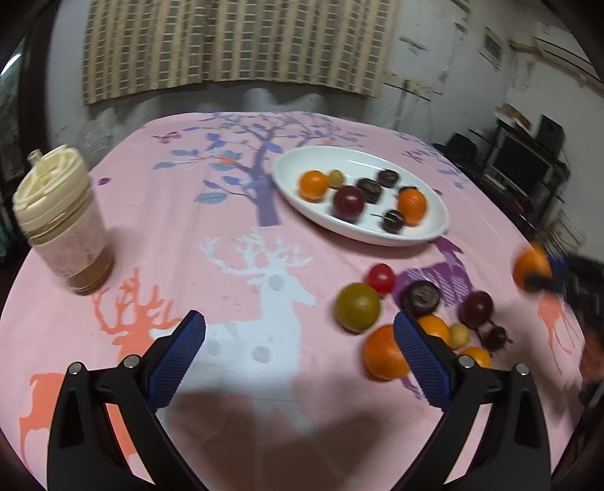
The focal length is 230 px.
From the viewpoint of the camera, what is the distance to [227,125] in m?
0.47

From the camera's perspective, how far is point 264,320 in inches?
6.83

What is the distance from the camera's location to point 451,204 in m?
0.38

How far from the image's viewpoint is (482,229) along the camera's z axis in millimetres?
330

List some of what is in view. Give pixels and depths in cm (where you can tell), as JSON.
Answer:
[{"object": "green fruit", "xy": [356, 307], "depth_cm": 16.1}, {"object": "white oval plate", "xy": [298, 160], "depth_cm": 34.7}, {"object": "orange", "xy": [383, 353], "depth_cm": 13.8}, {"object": "cream lid", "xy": [53, 184]}]

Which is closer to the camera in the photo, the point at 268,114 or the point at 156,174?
the point at 156,174

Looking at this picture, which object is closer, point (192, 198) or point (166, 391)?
point (166, 391)

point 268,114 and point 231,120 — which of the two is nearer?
point 231,120

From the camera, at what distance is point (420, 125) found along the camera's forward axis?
109.9 centimetres

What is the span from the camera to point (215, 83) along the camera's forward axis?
0.80 meters

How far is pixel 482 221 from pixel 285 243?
0.39 metres

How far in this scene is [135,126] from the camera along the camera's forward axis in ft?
2.66

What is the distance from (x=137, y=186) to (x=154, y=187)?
0.03 metres

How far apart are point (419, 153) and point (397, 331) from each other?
65.0 cm

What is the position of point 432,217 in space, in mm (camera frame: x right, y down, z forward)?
(194, -46, 298)

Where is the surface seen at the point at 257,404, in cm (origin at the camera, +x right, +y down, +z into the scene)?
(-2.7, 10.2, 12.5)

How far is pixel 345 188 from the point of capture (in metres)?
0.25
